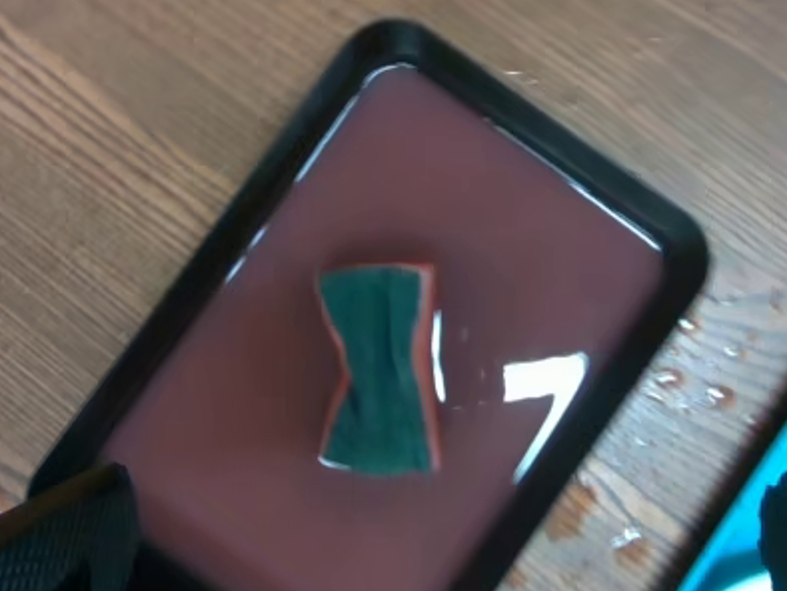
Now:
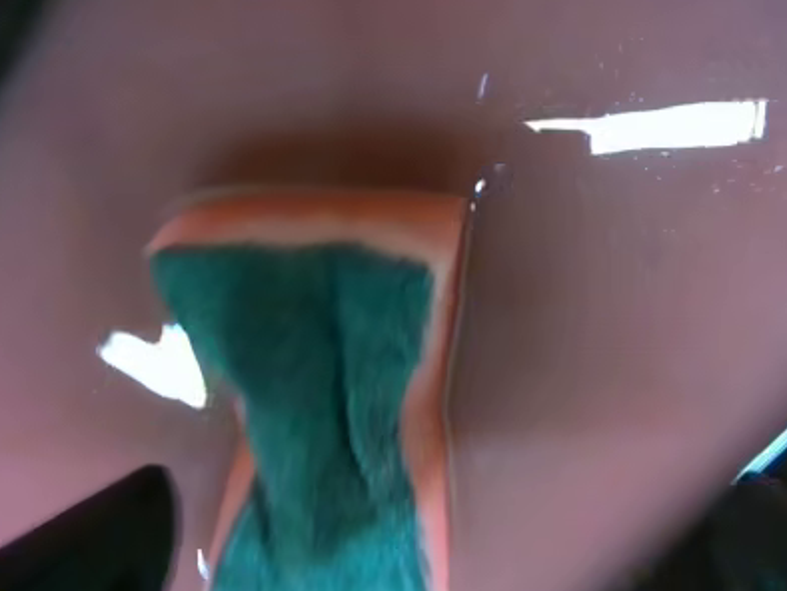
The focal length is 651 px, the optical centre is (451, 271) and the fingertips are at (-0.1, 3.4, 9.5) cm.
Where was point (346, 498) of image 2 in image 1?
[389, 380]
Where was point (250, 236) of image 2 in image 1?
[356, 267]
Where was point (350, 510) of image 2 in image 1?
[390, 386]
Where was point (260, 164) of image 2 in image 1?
[360, 251]
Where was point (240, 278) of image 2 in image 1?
[350, 282]
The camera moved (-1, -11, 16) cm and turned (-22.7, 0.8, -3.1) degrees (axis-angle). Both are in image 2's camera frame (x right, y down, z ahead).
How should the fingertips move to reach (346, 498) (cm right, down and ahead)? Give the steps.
Same point in image 1: (389, 380)
Lens distortion: small
Without the rotation = (389, 380) rotated by (22.7, -0.8, 3.1) degrees = (380, 115)
Disparity in y = 115 - 498 = -383 px
Pixels from centre = 115 - 271 = -156 px
Depth = (focal length * move down - pixels from centre * move ahead) / disparity = (651 * (-11) - (-156) * 16) / (-383) = (-7161 - (-2496)) / (-383) = -4665 / (-383) = 12.2 cm
Right of the camera = (x - centre x) * depth / focal length = (346 - 451) * 12.2 / 651 = -2.0 cm
Down from the camera = (y - centre y) * depth / focal length = (498 - 271) * 12.2 / 651 = 4.3 cm
From the fingertips = (right, down, depth) - fingertips = (-2.0, 4.3, 12.2) - (-0.1, 3.4, 9.5) = (-1.9, 0.9, 2.7) cm
Would the fingertips close on that exact spot? no
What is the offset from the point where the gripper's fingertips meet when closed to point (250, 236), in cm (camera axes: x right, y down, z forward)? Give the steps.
Same point in image 1: (356, 267)
Lens distortion: small
Without the rotation = (356, 267) rotated by (22.7, -0.8, 3.1) degrees = (346, -12)
Disparity in y = -12 - 236 = -248 px
Pixels from centre = -12 - 271 = -283 px
Depth = (focal length * move down - pixels from centre * move ahead) / disparity = (651 * (-11) - (-283) * 16) / (-248) = (-7161 - (-4528)) / (-248) = -2633 / (-248) = 10.6 cm
Right of the camera = (x - centre x) * depth / focal length = (250 - 451) * 10.6 / 651 = -3.3 cm
Down from the camera = (y - centre y) * depth / focal length = (236 - 271) * 10.6 / 651 = -0.6 cm
From the fingertips = (right, down, depth) - fingertips = (-3.3, -0.6, 10.6) - (-0.1, 3.4, 9.5) = (-3.2, -4.0, 1.1) cm
Would the fingertips close on that exact spot? no
